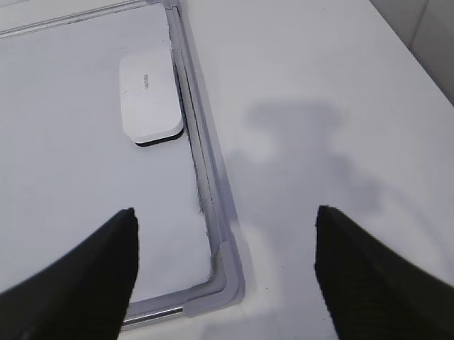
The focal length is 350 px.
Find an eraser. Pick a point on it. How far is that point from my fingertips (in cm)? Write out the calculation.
Where the fingertips would meet: at (225, 229), depth: about 12.1 cm
Eraser: at (147, 95), depth: about 37.9 cm
Ahead = object depth - fingertip depth = 37.9 - 12.1 = 25.8 cm
Right of the fingertips: about -8.7 cm
Down from the fingertips: about -9.2 cm
Straight-line distance = sqrt(ahead^2 + right^2 + down^2) = sqrt(25.8^2 + (-8.7)^2 + (-9.2)^2) = 28.7 cm
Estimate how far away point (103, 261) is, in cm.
9.0
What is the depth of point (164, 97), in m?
0.373
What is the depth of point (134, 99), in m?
0.379
